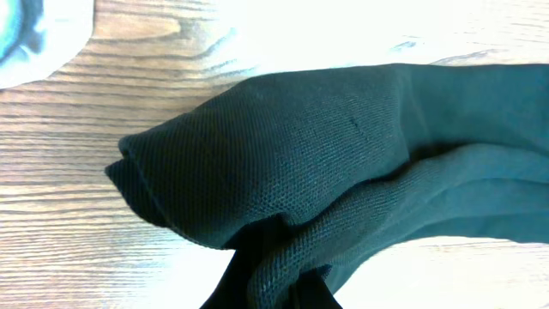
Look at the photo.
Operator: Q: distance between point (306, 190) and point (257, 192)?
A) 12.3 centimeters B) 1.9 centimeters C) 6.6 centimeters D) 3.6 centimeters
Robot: B
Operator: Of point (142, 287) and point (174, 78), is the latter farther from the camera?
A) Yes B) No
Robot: B
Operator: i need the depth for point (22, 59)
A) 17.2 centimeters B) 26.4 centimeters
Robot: A
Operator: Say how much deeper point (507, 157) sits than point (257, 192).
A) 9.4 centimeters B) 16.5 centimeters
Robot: B
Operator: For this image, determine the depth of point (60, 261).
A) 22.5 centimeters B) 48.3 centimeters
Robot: A
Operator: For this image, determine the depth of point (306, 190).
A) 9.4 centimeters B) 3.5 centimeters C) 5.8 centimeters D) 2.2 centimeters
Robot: A
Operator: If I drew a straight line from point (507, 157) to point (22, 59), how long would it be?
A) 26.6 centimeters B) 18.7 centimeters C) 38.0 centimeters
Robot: C
